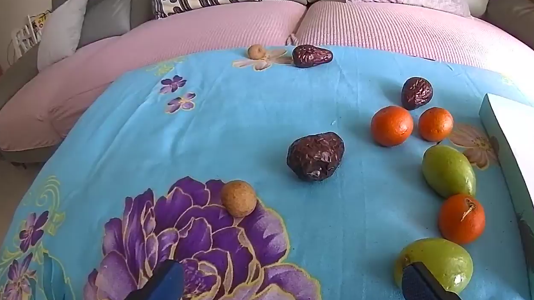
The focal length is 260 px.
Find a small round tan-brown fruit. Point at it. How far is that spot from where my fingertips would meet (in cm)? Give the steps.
Where the fingertips would meet: pixel (290, 253), depth ≈ 13.1 cm
Small round tan-brown fruit: pixel (238, 195), depth ≈ 17.5 cm
Forward = object depth - fingertip depth = 17.5 - 13.1 = 4.4 cm
Right of the fingertips ≈ -3.6 cm
Down from the fingertips ≈ -2.8 cm
Distance = sqrt(forward^2 + right^2 + down^2) = sqrt(4.4^2 + (-3.6)^2 + (-2.8)^2) = 6.3 cm
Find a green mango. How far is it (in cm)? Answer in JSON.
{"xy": [446, 168], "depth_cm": 17.2}
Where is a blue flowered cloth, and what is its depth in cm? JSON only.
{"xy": [292, 299], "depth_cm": 14.5}
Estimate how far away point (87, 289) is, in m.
0.14
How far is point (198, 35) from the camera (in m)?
0.48
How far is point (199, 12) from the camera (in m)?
0.62
